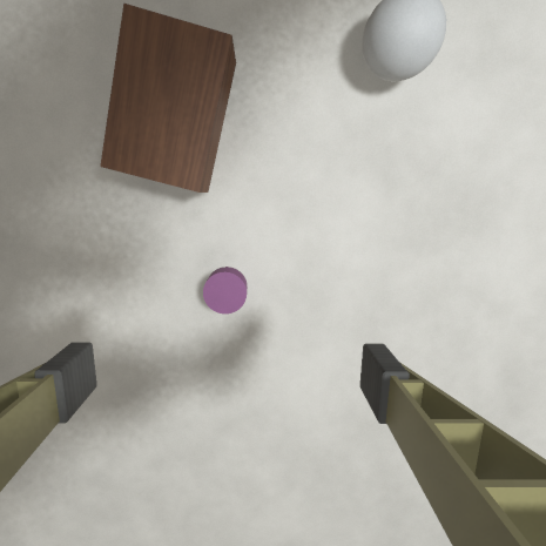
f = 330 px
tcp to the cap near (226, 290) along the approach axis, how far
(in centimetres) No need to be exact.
9
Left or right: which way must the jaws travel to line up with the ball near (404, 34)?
right
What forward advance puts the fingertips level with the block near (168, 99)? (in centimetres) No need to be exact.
7
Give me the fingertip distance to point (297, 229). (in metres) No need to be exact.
0.12
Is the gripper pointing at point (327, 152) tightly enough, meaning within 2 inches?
No.
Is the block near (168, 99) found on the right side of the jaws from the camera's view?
No.
